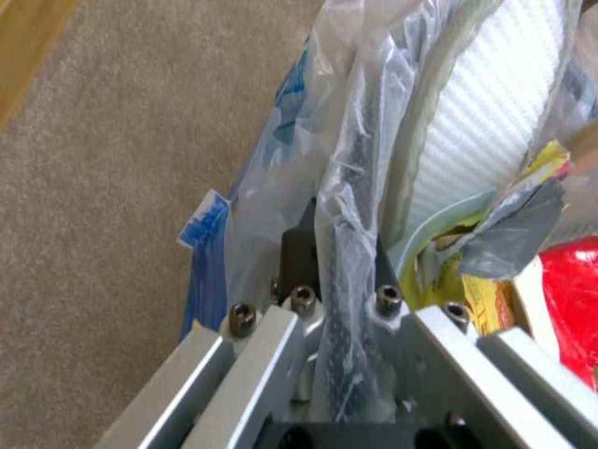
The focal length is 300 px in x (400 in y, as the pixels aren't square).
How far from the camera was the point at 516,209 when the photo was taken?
14.4cm

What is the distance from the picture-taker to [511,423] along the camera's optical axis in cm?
5.8

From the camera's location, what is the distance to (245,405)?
0.07m

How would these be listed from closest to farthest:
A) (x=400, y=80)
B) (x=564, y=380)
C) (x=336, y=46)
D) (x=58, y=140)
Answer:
(x=564, y=380) → (x=400, y=80) → (x=336, y=46) → (x=58, y=140)

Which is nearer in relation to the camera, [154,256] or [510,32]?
[510,32]

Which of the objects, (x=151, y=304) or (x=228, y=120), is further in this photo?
(x=228, y=120)

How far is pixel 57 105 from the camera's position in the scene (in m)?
0.40

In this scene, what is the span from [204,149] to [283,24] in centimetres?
24.6

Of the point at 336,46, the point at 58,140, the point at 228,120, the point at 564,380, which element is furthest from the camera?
the point at 228,120

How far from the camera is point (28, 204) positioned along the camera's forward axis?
36.9 centimetres

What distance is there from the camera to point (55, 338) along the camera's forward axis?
14.04 inches

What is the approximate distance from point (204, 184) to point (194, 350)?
0.40 meters

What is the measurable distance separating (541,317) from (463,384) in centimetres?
10.8

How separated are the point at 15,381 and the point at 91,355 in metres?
0.07

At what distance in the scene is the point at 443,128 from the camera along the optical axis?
123 mm

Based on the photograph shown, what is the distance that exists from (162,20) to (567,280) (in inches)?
21.66

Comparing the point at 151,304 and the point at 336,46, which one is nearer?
the point at 336,46

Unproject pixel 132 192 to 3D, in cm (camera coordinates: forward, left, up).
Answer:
(41.7, 22.7, 3.5)

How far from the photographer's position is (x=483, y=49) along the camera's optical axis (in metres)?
0.12

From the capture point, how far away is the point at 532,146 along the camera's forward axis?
0.484 feet

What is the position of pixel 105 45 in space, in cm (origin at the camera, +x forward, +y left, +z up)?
(43.8, 27.9, 19.6)

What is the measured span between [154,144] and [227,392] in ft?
1.42

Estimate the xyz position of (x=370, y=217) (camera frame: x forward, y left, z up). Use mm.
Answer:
(105, -25, 2)
